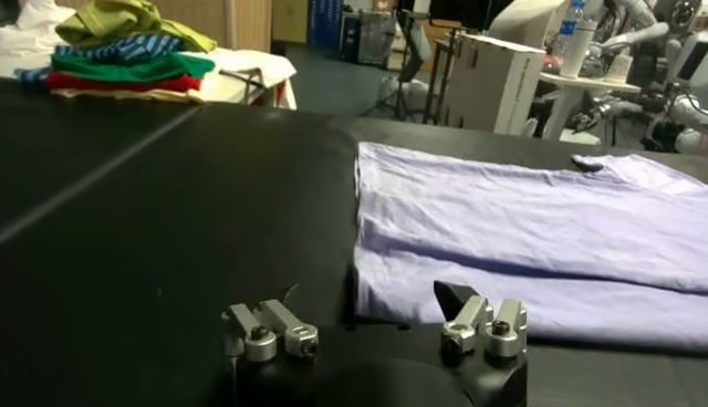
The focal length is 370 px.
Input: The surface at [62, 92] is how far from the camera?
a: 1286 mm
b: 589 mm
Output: b: 589 mm
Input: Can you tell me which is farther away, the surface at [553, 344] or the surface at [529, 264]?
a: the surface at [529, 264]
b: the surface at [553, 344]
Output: a: the surface at [529, 264]
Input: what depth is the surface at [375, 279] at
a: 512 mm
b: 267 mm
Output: b: 267 mm
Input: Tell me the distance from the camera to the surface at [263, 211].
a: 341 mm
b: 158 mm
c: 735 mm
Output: a: 341 mm
